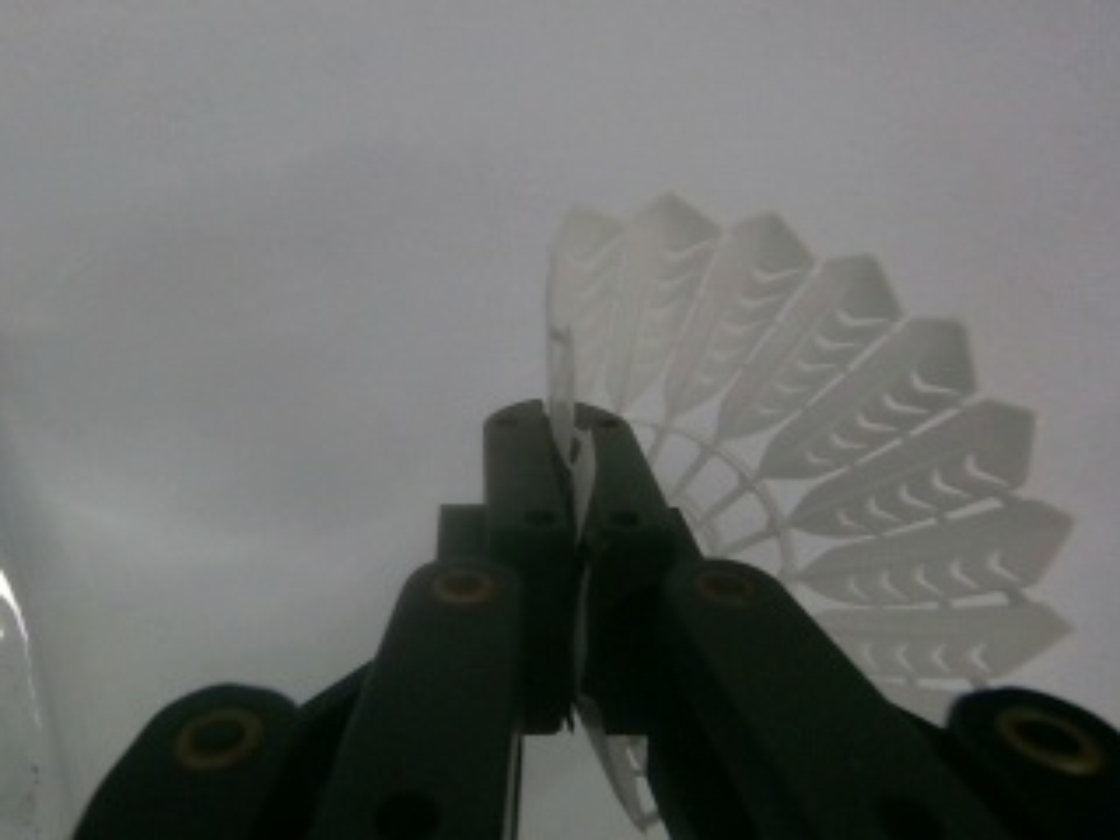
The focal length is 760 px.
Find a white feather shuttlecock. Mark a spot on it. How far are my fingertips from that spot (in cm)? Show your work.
Where the fingertips would meet: at (541, 470), depth ≈ 11.4 cm
White feather shuttlecock: at (838, 463), depth ≈ 15.4 cm
Ahead = object depth - fingertip depth = 15.4 - 11.4 = 4.0 cm
Right of the fingertips ≈ 6.4 cm
Down from the fingertips ≈ 0.1 cm
Straight-line distance = √(ahead² + right² + down²) = √(4.0² + 6.4² + 0.1²) = 7.5 cm
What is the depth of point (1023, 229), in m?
0.302
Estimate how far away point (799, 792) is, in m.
0.048
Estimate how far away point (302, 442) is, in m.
0.196
